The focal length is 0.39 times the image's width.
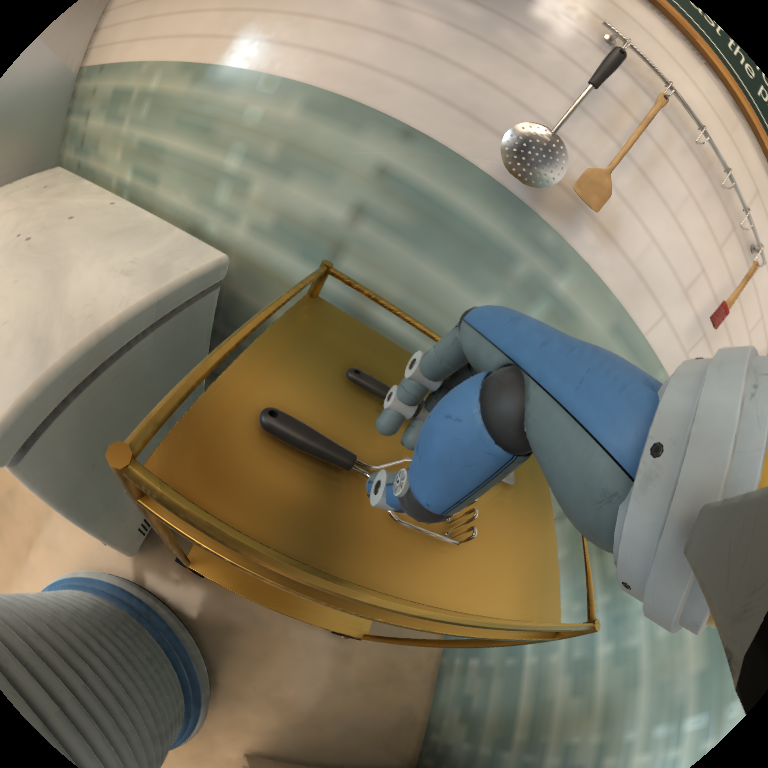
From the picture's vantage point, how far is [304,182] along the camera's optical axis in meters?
0.440

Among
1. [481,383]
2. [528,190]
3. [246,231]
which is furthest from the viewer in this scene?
[246,231]

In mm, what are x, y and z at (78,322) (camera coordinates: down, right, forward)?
(-79, -391, 227)

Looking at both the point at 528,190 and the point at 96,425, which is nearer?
the point at 96,425

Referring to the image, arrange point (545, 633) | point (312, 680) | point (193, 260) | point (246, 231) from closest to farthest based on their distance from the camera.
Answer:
point (545, 633)
point (193, 260)
point (246, 231)
point (312, 680)

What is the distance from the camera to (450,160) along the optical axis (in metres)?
0.376

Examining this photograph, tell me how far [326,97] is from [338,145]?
4.03 inches

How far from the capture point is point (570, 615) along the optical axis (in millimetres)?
591

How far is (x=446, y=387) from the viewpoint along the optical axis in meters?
0.268

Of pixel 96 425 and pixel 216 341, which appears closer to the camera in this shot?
pixel 96 425

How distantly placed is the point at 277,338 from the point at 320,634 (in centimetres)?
103.5

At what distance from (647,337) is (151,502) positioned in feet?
2.770

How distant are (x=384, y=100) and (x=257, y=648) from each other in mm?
1439

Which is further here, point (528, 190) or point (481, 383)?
point (528, 190)

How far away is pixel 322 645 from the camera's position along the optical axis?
2.448 ft

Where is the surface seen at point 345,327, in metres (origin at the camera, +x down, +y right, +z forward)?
(-0.096, -0.066, 0.495)

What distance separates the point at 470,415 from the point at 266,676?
1.138m

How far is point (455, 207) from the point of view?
16.74 inches

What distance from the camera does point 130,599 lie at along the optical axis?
0.418 m

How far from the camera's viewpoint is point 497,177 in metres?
0.377

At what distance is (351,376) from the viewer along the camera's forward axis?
0.408 metres

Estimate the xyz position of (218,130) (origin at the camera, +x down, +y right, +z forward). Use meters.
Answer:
(-0.516, -0.337, 0.376)

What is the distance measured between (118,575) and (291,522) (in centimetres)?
95.8
